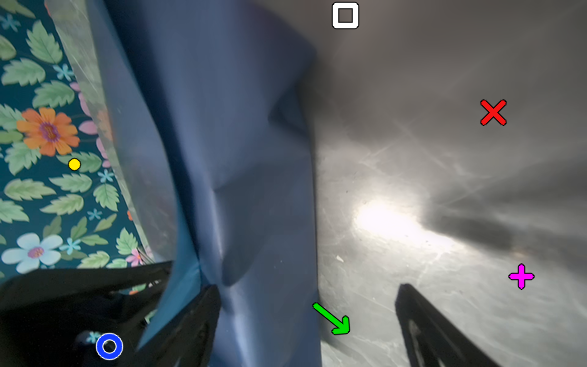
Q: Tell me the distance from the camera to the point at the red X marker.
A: 3.3 inches
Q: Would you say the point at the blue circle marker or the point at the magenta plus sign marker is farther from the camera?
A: The point at the blue circle marker
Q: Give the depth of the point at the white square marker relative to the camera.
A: 4.1 inches
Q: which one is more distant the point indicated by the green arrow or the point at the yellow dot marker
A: The point at the yellow dot marker
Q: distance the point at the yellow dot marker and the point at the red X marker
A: 32.5 inches
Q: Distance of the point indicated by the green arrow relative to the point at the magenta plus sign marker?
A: 5.3 inches
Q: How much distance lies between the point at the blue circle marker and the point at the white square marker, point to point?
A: 9.2 inches
